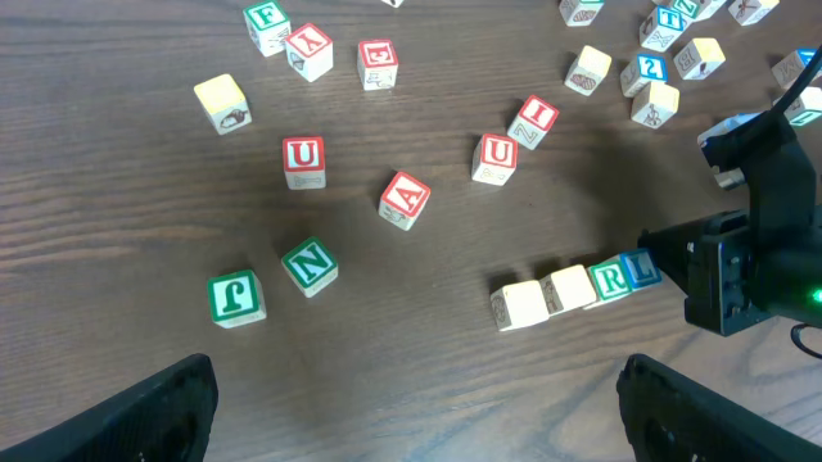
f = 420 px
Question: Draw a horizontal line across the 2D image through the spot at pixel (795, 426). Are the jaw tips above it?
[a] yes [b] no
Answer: [a]

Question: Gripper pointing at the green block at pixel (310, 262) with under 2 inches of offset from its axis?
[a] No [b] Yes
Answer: [a]

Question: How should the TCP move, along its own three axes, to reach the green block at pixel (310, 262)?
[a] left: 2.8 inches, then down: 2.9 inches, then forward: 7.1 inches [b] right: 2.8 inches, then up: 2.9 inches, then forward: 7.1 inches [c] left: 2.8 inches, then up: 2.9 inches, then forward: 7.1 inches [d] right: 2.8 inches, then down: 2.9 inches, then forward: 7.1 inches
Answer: [a]

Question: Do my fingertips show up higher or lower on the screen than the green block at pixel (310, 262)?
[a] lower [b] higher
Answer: [a]

